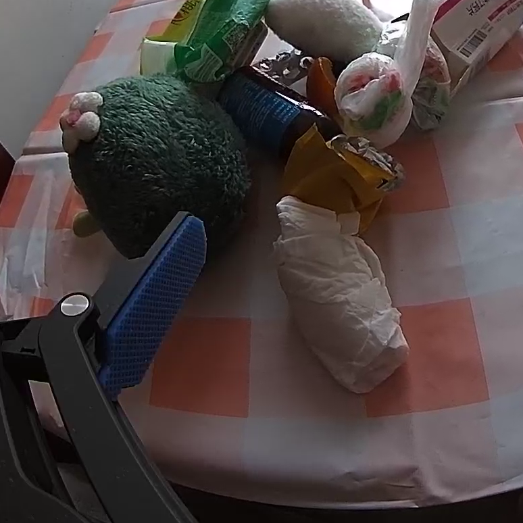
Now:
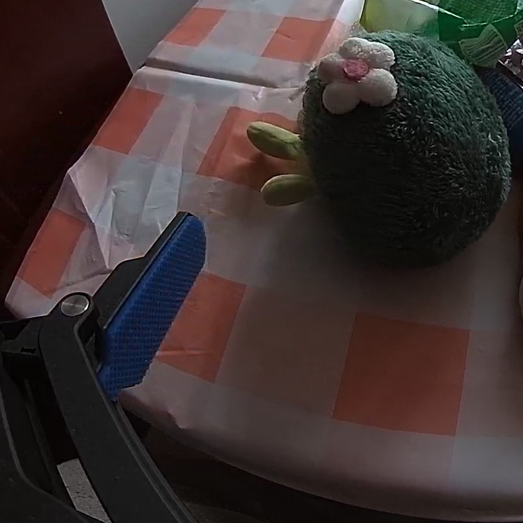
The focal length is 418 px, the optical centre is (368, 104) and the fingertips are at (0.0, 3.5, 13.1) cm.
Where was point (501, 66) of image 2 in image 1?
[253, 74]
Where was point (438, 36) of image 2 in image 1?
[176, 67]
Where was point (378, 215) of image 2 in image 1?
[117, 224]
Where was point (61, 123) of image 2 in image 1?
out of view
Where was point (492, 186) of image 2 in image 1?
[205, 183]
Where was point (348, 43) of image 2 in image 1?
[74, 99]
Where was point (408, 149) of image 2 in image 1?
[110, 168]
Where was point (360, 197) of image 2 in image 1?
[103, 213]
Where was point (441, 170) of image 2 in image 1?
[139, 178]
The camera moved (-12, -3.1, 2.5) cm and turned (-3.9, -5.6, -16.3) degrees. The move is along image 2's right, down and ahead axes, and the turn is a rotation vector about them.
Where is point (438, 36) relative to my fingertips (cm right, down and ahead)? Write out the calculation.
Same point in image 1: (176, 67)
Lens distortion: too large to triangulate
Depth by eye ≈ 21.8 cm
Right of the camera ≈ 3.8 cm
Down from the camera ≈ -3.6 cm
Offset = (right, down, depth) - fingertips = (3.8, -3.6, 21.8) - (0.0, 3.5, 13.1) = (3.8, -7.1, 8.7) cm
Between the fingers? no
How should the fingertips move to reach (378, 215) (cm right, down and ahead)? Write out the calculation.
Same point in image 1: (117, 224)
Lens distortion: too large to triangulate
Depth by eye ≈ 16.1 cm
Right of the camera = (x - centre x) × depth / focal length = (378 - 368) × 16.1 / 418 = 0.4 cm
Down from the camera = (y - centre y) × depth / focal length = (215 - 104) × 16.1 / 418 = 4.3 cm
Offset = (right, down, depth) - fingertips = (0.4, 4.3, 16.1) - (0.0, 3.5, 13.1) = (0.4, 0.8, 3.0) cm
Between the fingers? no
